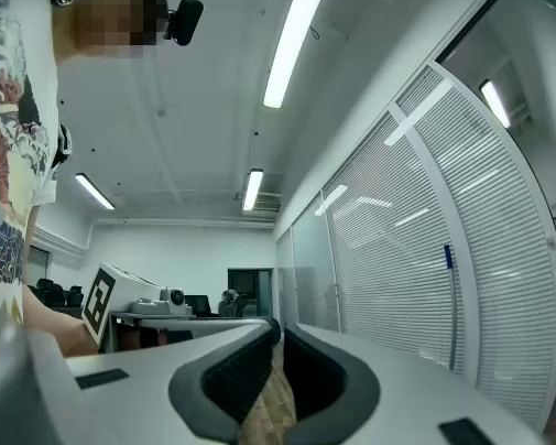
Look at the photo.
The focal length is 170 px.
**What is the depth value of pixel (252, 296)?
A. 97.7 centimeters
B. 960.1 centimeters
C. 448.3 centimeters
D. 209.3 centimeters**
C

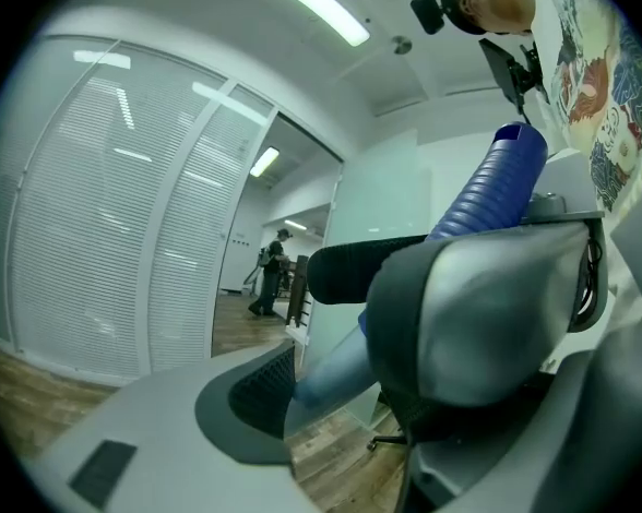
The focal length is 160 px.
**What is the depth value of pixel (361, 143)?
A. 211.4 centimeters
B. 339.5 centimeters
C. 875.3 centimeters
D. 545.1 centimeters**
A

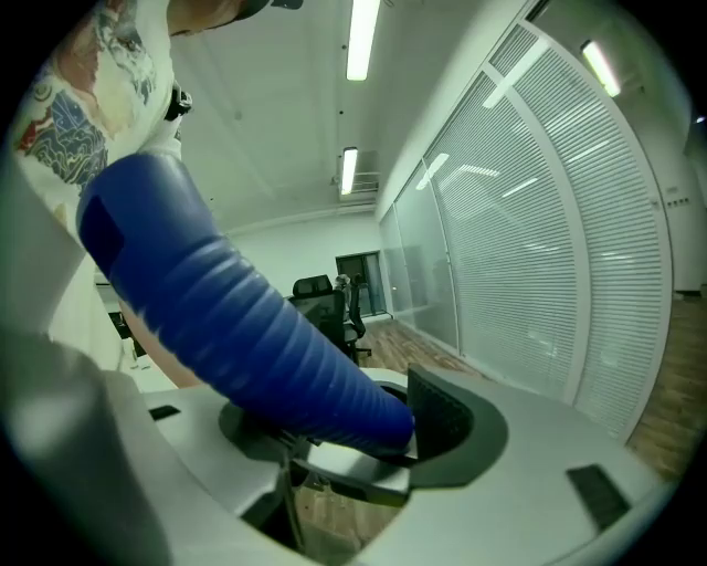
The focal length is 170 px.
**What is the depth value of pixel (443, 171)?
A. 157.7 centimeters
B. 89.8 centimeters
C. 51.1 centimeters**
A

